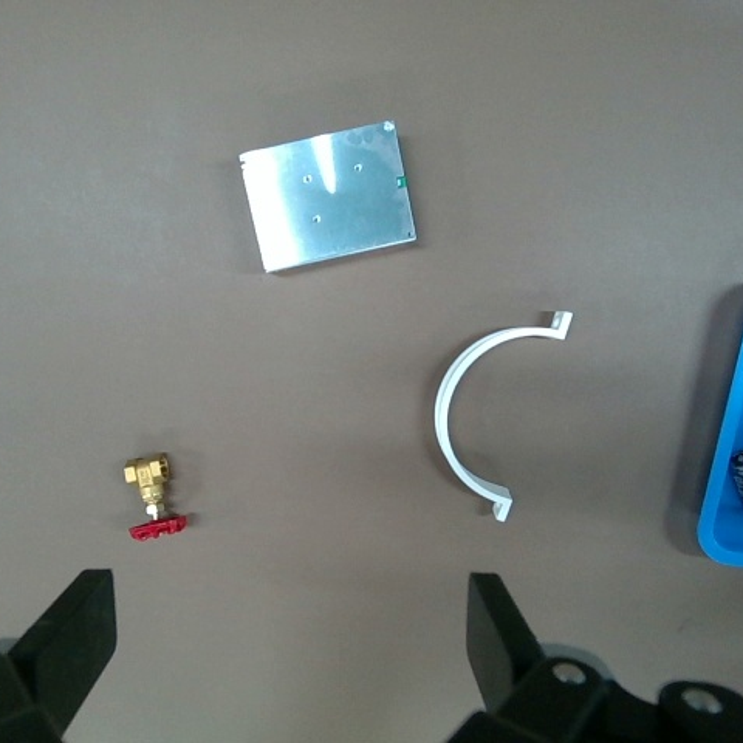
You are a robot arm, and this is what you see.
How far would the fingers have to move in a straight line to touch the white curved clip at pixel (497, 494), in inches? No need to be exact. Number only.
Answer: 17
